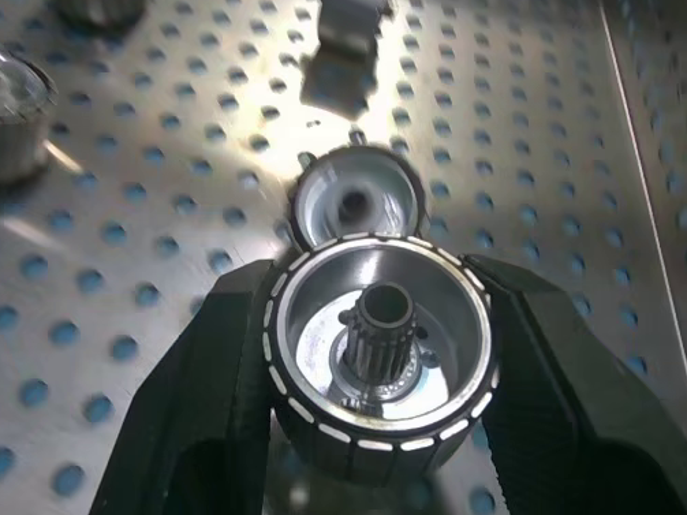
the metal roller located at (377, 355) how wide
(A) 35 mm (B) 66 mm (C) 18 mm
A
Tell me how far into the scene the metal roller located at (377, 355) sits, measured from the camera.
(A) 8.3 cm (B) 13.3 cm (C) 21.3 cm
A
